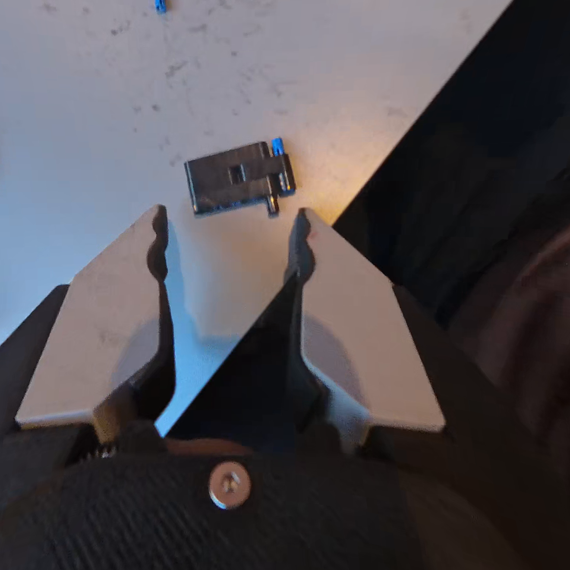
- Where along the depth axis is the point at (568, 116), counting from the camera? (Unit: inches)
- Looks like 9.3 in.
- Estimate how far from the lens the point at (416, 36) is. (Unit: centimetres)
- The camera is 15.0 cm from the point at (416, 36).
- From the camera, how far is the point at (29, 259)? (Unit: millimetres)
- The point at (29, 259) sits about 156 mm away.
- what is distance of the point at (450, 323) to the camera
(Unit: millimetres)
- 243 mm, roughly.
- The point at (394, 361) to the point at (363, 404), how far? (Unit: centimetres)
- Estimated: 1.3 cm.
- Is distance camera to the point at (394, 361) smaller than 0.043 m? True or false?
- False.
